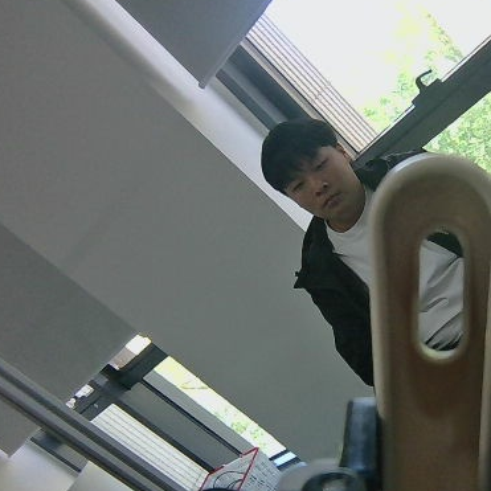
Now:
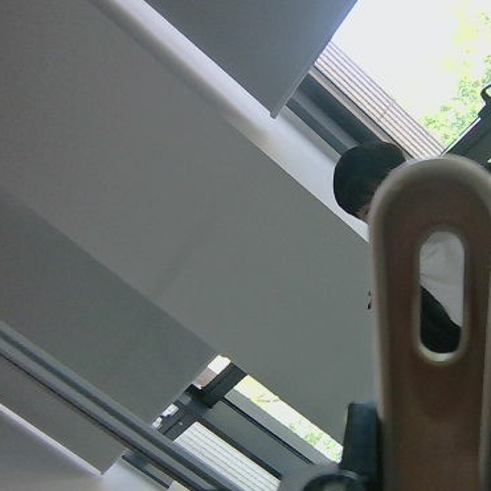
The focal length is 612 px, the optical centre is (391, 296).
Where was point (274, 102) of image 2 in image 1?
[203, 71]
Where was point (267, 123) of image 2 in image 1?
[194, 92]
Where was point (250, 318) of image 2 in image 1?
[170, 295]
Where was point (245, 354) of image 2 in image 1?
[163, 332]
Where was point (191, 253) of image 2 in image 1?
[109, 223]
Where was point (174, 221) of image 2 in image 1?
[92, 188]
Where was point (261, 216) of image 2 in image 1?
[187, 189]
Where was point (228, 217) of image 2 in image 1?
[151, 188]
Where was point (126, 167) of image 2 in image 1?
[43, 126]
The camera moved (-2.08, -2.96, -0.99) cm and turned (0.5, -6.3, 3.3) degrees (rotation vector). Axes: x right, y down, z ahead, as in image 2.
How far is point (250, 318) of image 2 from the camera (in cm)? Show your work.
Match in image 1: (170, 295)
Lens distortion: small
With the camera's turn undone = (170, 295) rotated by (-0.5, 6.3, -3.3) degrees = (244, 311)
Parallax in y = 311 - 318 = -7 px, too small to triangulate
Estimated depth ≈ 222.7 cm
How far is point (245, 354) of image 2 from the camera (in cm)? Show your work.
Match in image 1: (163, 332)
Lens distortion: small
With the camera's turn undone = (163, 332) rotated by (-0.5, 6.3, -3.3) degrees = (239, 347)
Parallax in y = 347 - 354 = -7 px, too small to triangulate
Estimated depth ≈ 231.3 cm
